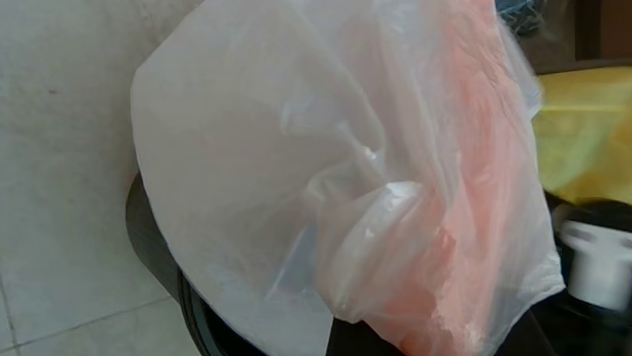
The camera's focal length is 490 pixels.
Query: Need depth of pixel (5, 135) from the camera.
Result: 53.1 cm
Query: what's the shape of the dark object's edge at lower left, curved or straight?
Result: Curved
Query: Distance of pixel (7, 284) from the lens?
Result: 54.1 cm
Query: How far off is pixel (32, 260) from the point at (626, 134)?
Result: 76.9 cm
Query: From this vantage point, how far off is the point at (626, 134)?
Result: 65.1 cm
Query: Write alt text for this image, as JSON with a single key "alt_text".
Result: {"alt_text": "Close-up of a translucent white plastic bag with a pinkish-orange area, over a dark rounded object on a pale tiled floor"}
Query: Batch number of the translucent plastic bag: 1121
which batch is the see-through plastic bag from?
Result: Batch 1121
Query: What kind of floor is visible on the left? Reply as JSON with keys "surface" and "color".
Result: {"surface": "tile floor", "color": "off-white"}
